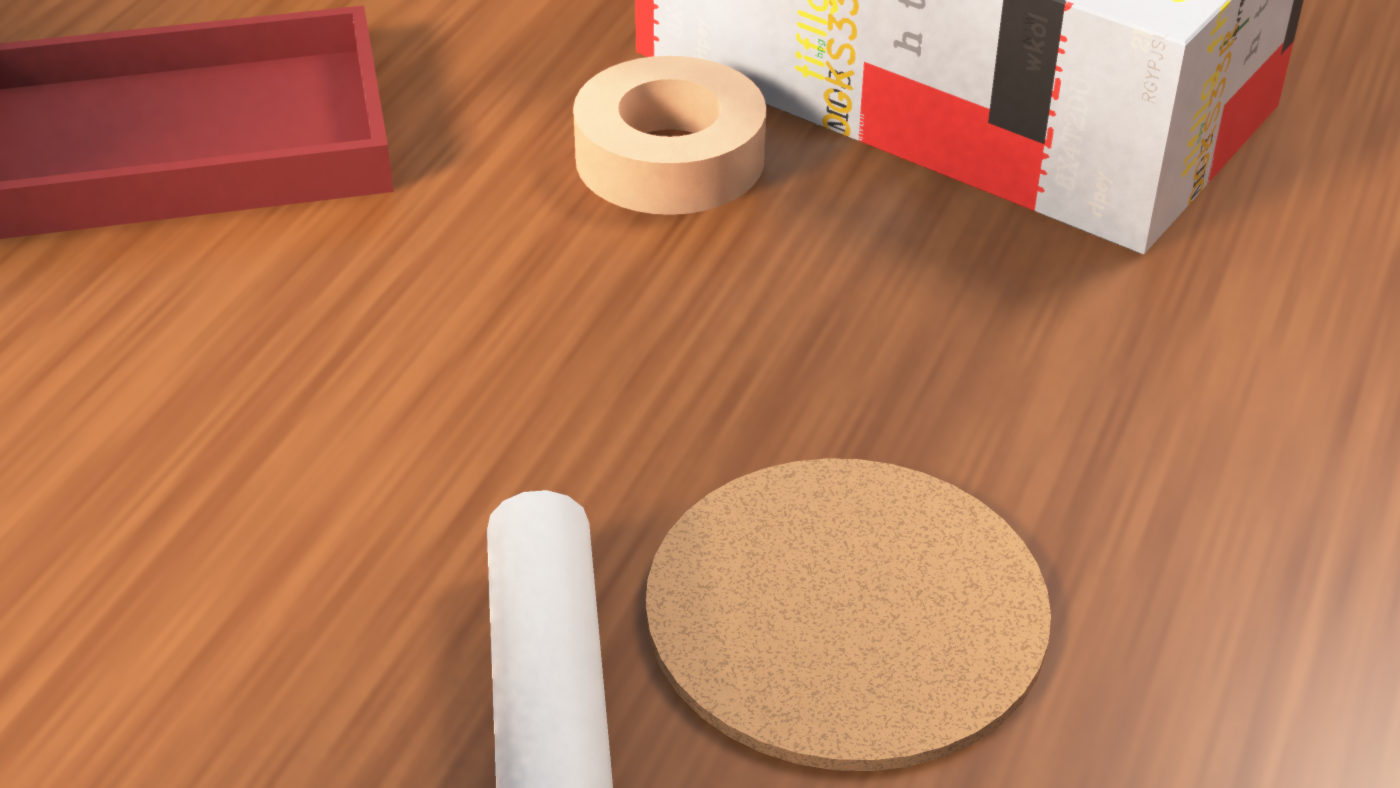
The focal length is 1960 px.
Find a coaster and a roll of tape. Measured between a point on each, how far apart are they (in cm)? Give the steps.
Coaster: at (847, 614), depth ~ 47.2 cm
Roll of tape: at (669, 162), depth ~ 58.6 cm
Offset across the image ~ 13.0 cm
Depth offset = 58.6 - 47.2 = 11.4 cm
Distance = sqrt(offset across the image**2 + depth offset**2) = sqrt(13.0**2 + 11.4**2) = 17.3 cm
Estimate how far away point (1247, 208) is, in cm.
60.2
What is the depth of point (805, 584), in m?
0.479
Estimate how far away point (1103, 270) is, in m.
0.579
